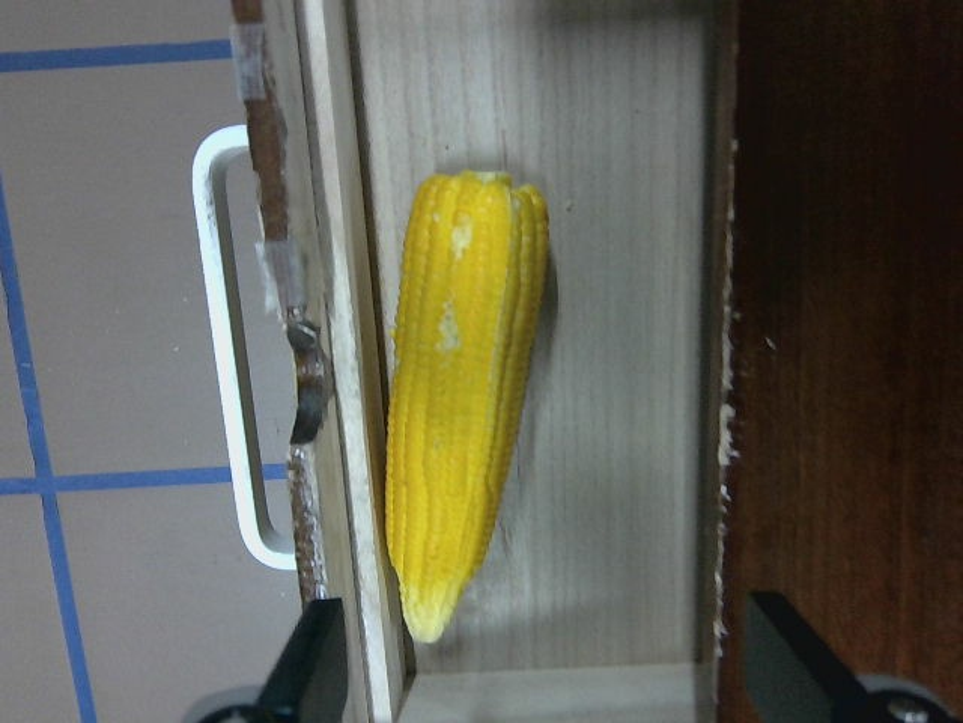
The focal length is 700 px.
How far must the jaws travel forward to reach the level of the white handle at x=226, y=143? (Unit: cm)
roughly 10.1 cm
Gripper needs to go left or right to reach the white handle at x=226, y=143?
left
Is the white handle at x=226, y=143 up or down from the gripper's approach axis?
up
